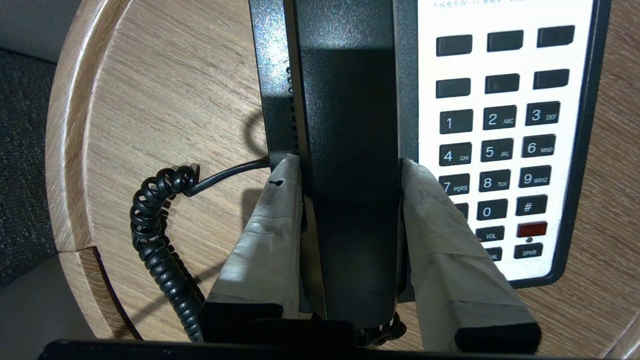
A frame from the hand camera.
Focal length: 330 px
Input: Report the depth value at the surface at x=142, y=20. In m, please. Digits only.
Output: 0.178
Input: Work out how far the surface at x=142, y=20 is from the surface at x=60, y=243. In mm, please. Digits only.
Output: 135
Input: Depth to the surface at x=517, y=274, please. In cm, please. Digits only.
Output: 17.9
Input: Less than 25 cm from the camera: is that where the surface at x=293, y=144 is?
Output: Yes.
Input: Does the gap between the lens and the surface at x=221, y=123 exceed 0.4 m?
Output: No.
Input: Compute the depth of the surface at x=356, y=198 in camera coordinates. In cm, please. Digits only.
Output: 14.2
